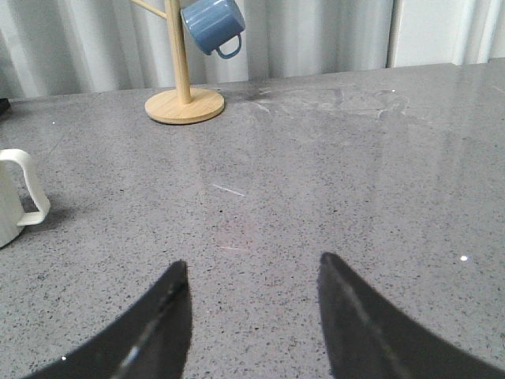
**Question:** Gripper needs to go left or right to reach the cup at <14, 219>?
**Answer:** left

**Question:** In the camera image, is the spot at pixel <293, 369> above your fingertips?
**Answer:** no

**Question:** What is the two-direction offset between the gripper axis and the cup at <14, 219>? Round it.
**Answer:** left 23cm / down 9cm

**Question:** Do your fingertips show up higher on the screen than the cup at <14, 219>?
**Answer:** no

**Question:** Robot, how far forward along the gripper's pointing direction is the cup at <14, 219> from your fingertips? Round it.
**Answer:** 23cm

